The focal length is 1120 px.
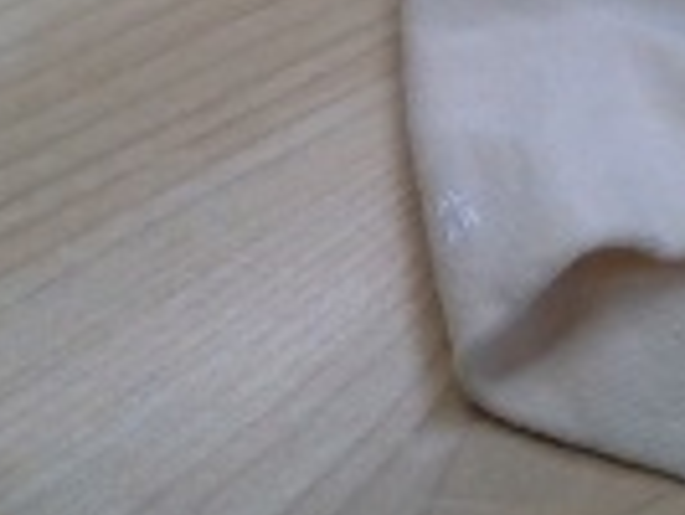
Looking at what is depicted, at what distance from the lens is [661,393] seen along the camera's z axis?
137 millimetres

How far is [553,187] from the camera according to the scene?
0.138 m

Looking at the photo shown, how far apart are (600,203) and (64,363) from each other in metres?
0.066

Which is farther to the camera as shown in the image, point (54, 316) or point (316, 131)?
point (316, 131)

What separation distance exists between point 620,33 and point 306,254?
0.055 m

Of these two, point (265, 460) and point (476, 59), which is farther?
point (476, 59)

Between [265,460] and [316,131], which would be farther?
[316,131]

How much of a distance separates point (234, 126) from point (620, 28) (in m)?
0.056

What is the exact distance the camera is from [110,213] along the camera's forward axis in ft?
0.459

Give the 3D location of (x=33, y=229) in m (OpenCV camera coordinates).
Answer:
(-0.038, -0.004, 0.137)

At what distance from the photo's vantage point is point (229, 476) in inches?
4.93

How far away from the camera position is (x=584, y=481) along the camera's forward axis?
5.25 inches

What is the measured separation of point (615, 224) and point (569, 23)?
3.9 centimetres

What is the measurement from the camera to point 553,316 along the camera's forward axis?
13.7cm

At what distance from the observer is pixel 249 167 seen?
148 millimetres

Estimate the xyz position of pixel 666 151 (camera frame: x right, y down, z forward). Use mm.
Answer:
(42, -14, 144)

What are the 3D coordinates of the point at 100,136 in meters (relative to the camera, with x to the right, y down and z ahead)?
(-0.032, -0.016, 0.146)

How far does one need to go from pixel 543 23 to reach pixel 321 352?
0.059 meters

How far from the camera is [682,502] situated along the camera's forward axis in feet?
0.440

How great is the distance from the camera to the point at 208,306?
0.135 metres

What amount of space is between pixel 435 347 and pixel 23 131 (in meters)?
0.060
